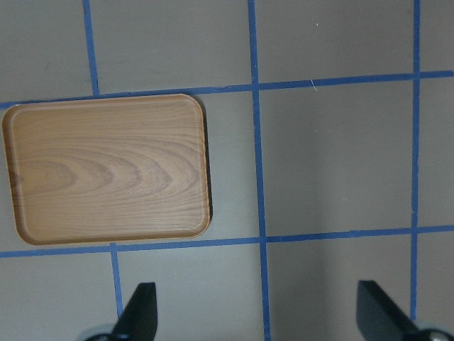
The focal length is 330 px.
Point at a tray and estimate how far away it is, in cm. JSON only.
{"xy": [112, 168], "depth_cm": 51.1}
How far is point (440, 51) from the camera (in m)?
0.481
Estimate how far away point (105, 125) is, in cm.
50.2
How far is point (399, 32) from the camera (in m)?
0.478
